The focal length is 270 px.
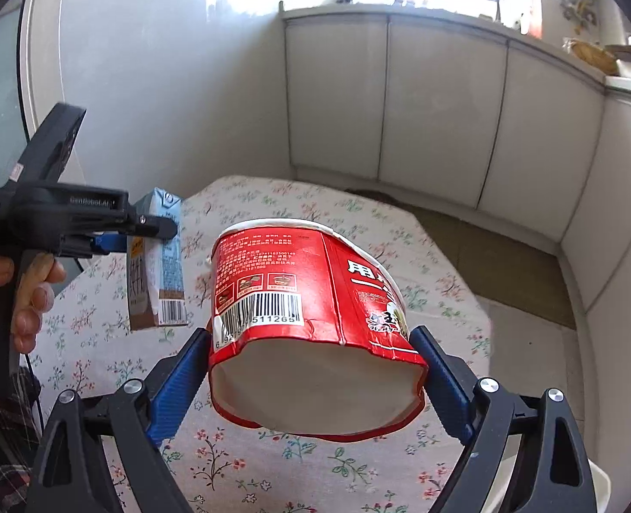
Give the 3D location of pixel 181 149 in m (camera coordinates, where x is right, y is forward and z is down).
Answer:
(-0.370, 0.625, -0.298)

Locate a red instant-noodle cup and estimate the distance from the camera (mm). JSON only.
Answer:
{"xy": [308, 277], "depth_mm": 96}

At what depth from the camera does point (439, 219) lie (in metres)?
0.943

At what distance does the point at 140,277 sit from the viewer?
18.5 centimetres

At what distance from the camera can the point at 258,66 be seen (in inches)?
29.09

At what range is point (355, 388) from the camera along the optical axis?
8.7 centimetres

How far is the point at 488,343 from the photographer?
26.1 cm

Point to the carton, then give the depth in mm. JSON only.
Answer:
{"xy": [161, 260], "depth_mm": 189}

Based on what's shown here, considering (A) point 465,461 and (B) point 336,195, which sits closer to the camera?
(A) point 465,461

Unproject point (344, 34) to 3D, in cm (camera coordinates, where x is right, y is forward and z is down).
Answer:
(10.5, 68.4, -77.3)

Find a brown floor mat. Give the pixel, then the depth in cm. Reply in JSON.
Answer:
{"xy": [502, 260], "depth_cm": 76.3}

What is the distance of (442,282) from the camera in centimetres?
35.2

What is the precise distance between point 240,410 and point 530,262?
1056mm

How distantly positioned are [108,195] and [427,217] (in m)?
1.000

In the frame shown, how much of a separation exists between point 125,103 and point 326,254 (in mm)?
645

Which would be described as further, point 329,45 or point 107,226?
point 329,45

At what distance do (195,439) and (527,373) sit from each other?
0.693 meters

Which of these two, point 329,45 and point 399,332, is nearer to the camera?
point 399,332

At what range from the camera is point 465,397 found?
0.210ft

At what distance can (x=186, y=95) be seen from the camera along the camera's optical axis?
563mm
